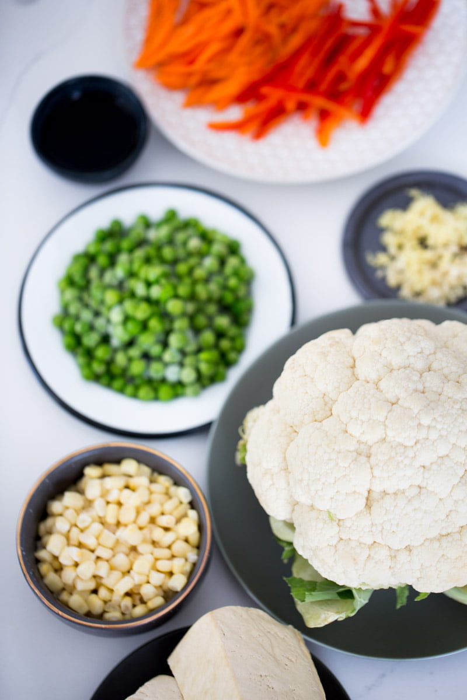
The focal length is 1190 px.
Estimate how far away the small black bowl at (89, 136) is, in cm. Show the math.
Edge pixels: (30, 130), (148, 130)
Actual size: about 9.1 cm
Size in pixels = 148 - 30 = 118 px
Depth = focal length * actual size / size in pixels = 1190 * 9.1 / 118 = 91.8 cm
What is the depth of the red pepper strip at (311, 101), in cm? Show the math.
Edge pixels: (265, 87), (358, 120)
Actual size: about 7.3 cm
Size in pixels = sqrt((358 - 265)^2 + (120 - 87)^2) = 99 px
Depth = focal length * actual size / size in pixels = 1190 * 7.3 / 99 = 87.7 cm
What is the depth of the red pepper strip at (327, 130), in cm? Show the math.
Edge pixels: (338, 114), (320, 146)
Actual size: about 2.7 cm
Size in pixels = sqrt((338 - 320)^2 + (146 - 114)^2) = 37 px
Depth = focal length * actual size / size in pixels = 1190 * 2.7 / 37 = 86.8 cm
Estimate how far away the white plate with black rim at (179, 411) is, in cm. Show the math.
Edge pixels: (18, 308), (296, 308)
Actual size: about 20.0 cm
Size in pixels = 296 - 18 = 278 px
Depth = focal length * actual size / size in pixels = 1190 * 20.0 / 278 = 85.6 cm
